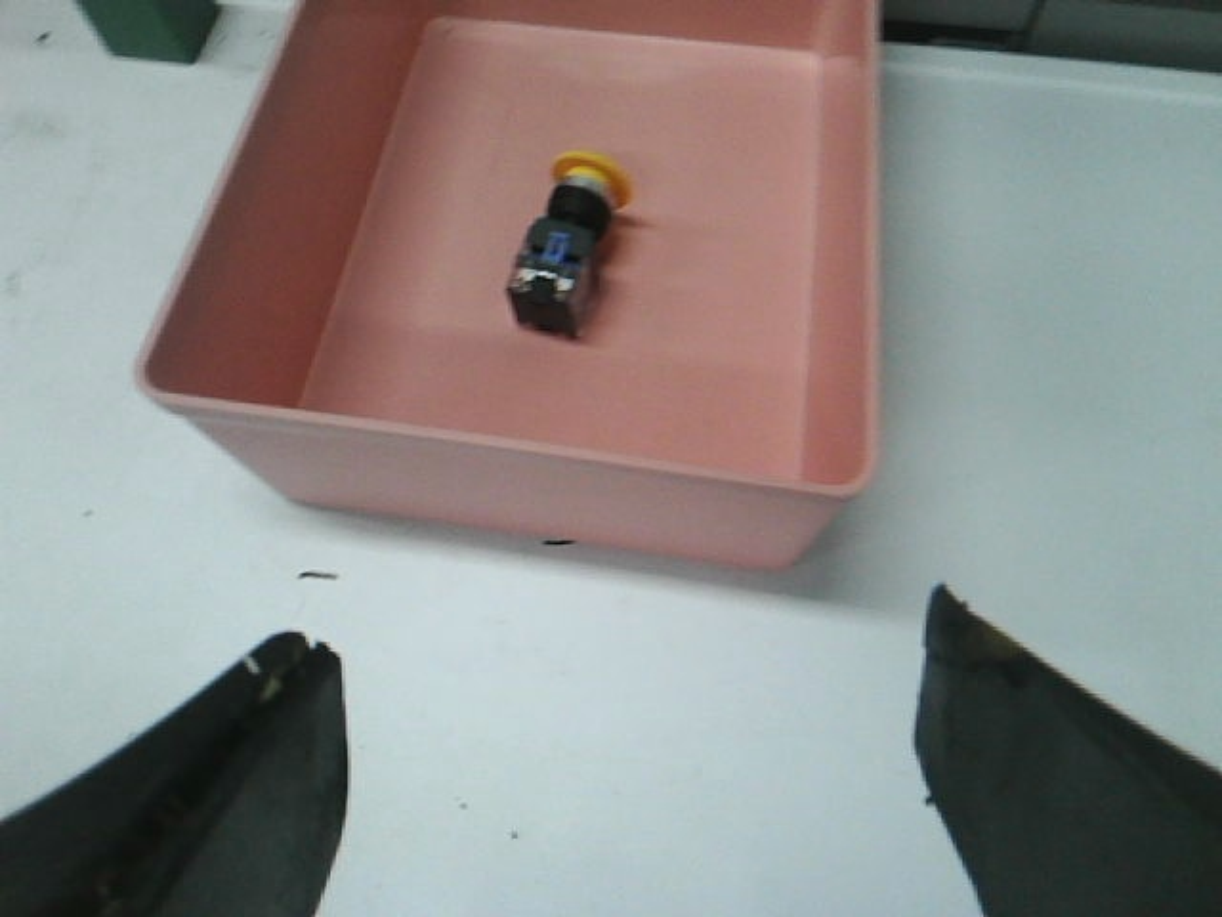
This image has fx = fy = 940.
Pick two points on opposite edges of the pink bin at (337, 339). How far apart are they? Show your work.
True size ~ 23.8 cm
Edges: (176, 283), (877, 283)
Size in the image = 877 - 176 = 701 px
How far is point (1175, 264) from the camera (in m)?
0.444
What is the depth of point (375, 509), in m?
0.379
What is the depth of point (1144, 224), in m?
0.455
